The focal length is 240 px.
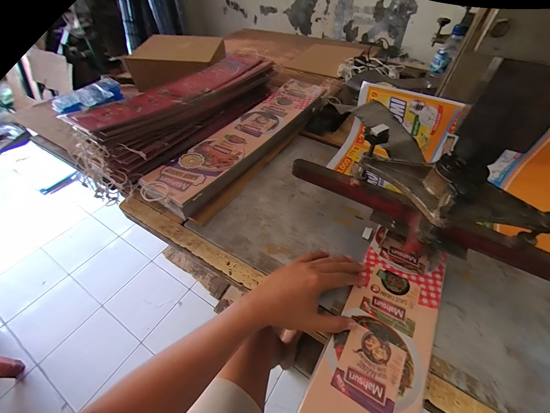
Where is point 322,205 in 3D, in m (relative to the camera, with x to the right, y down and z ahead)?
(0.099, -0.002, 0.508)

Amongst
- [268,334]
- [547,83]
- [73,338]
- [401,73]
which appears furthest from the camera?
[73,338]

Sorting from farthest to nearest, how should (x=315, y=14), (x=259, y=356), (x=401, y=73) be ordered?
(x=315, y=14) > (x=401, y=73) > (x=259, y=356)

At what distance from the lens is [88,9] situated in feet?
5.415

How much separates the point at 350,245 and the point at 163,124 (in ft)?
1.568

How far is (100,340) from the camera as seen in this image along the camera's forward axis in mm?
1325

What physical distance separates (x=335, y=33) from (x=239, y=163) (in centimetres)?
151.6

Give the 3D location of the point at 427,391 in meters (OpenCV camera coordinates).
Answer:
(0.192, 0.233, 0.308)

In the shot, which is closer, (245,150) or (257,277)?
(257,277)

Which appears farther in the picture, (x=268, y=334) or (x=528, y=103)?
(x=268, y=334)

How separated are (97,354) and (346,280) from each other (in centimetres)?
161.3

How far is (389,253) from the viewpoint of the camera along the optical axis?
436mm

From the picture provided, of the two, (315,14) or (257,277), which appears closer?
(257,277)

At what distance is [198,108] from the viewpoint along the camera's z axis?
2.002ft

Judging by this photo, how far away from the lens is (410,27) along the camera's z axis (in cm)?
136.1

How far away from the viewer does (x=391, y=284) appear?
0.397 meters

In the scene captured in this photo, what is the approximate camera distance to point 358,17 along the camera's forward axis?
1.466 metres

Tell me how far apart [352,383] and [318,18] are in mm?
1942

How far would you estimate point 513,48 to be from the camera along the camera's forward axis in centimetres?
21.3

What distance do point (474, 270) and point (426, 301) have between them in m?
0.119

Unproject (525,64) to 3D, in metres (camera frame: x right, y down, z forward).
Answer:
(0.226, -0.128, 0.221)

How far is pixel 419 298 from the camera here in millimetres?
381

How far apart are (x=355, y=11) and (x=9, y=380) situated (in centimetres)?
253.0
